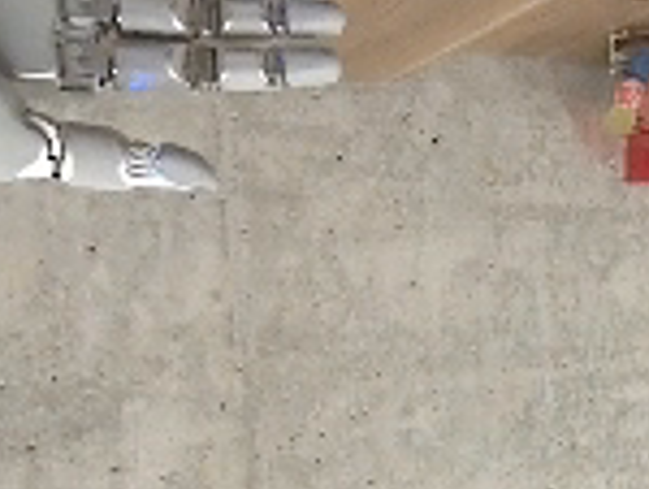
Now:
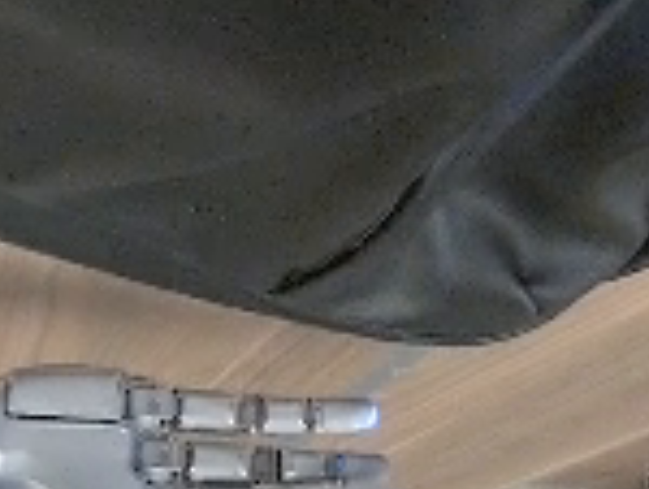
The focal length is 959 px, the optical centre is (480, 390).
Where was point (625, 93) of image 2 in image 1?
out of view
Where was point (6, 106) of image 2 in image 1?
out of view
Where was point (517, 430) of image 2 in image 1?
out of view
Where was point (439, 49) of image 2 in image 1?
out of view
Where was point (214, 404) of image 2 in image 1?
out of view
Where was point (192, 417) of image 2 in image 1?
out of view
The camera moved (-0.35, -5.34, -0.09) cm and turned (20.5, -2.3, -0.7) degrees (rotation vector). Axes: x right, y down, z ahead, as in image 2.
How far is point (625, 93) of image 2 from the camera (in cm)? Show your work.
In image 1: out of view, so can't triangulate
Estimated depth ≈ 25.5 cm
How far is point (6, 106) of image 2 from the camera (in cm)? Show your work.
In image 1: out of view, so can't triangulate
Estimated depth ≈ 23.0 cm
